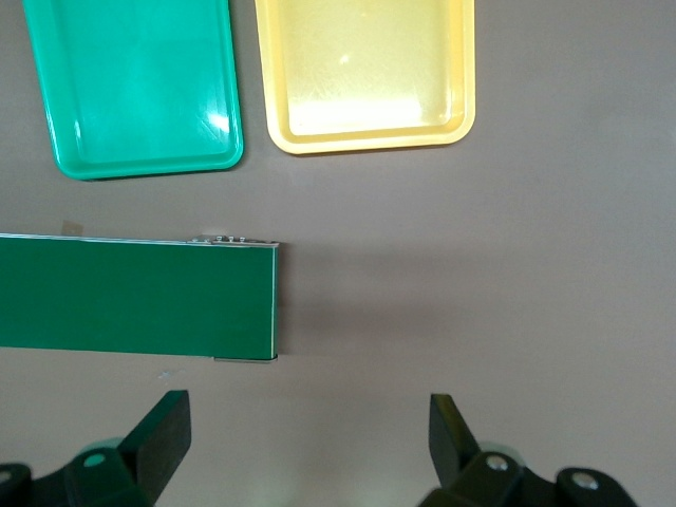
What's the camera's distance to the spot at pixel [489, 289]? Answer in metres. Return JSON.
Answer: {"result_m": 0.582}
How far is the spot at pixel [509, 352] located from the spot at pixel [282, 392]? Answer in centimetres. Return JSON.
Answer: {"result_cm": 34.3}
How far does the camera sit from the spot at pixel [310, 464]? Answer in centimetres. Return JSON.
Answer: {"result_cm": 64.1}
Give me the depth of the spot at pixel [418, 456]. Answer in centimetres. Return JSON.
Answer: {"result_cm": 63.5}
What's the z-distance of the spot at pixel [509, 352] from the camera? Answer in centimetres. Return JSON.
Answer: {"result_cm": 60.0}
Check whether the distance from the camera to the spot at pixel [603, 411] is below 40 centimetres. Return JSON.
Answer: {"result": false}
